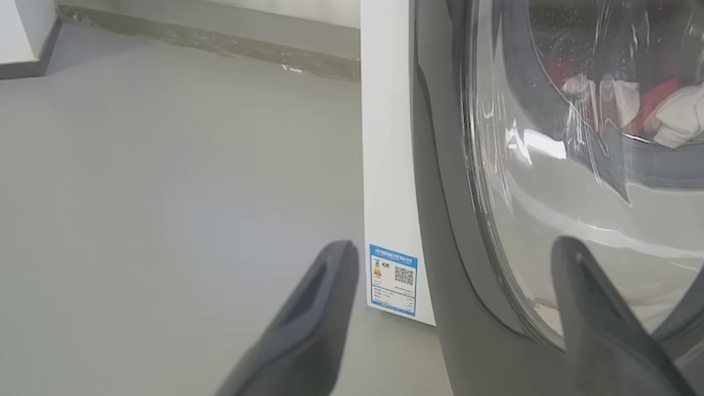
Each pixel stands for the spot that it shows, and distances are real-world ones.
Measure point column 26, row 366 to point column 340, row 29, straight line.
112.1 cm

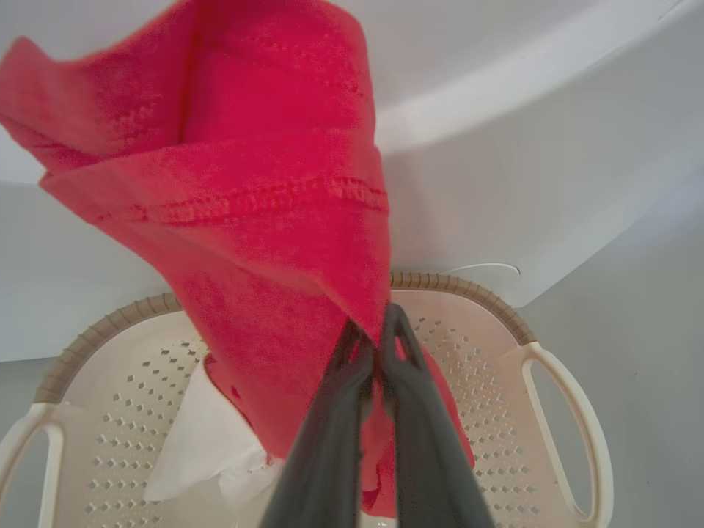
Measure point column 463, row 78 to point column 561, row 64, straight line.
4.3 cm

